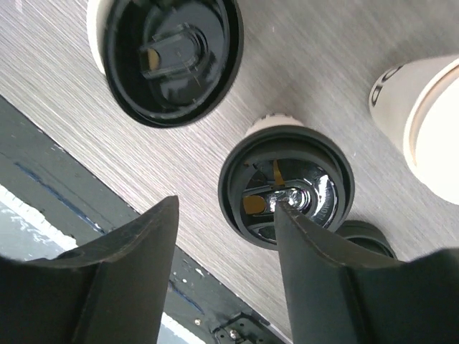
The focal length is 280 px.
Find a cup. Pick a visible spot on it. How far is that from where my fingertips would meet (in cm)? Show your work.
Where the fingertips would meet: at (225, 205), depth: about 14.9 cm
Cup: at (282, 161), depth: about 16.5 cm
Forward = object depth - fingertip depth = 16.5 - 14.9 = 1.6 cm
Right of the fingertips: about 3.3 cm
Down from the fingertips: about -2.4 cm
Total distance = sqrt(forward^2 + right^2 + down^2) = sqrt(1.6^2 + 3.3^2 + (-2.4)^2) = 4.4 cm
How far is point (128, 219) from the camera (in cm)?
35.2
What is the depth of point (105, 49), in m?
0.165
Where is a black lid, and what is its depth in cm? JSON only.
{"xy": [173, 51], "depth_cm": 16.5}
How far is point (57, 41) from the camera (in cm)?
27.6
